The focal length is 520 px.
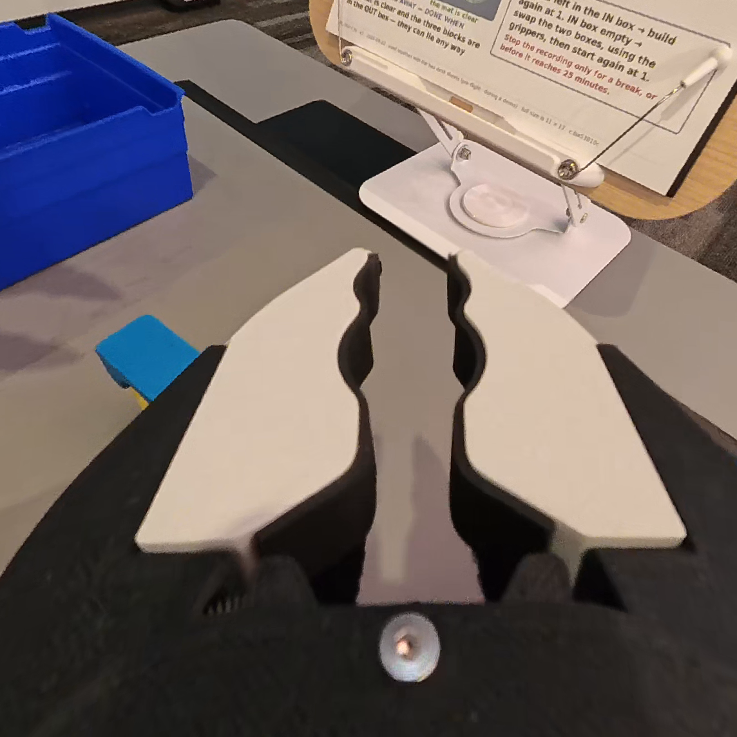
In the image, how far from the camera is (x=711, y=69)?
0.718ft

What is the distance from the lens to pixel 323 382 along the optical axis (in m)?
0.09

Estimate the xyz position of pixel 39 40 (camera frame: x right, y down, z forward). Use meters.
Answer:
(-0.305, -0.311, 0.470)

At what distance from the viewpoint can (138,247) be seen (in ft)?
1.42

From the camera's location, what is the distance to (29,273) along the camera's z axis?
0.41 meters

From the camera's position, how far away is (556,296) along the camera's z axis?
1.315 feet

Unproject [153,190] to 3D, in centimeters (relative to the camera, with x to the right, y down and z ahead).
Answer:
(-17.8, -15.5, 43.5)

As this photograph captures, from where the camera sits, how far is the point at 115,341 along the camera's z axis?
267 mm

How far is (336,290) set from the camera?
0.361ft

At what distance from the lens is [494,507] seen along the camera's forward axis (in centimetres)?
7.2

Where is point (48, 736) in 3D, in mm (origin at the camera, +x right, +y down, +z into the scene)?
(-27, 30, 53)

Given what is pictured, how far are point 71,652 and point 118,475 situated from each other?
0.073 feet

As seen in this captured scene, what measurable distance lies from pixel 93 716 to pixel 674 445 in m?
0.07

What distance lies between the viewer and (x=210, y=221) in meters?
0.45
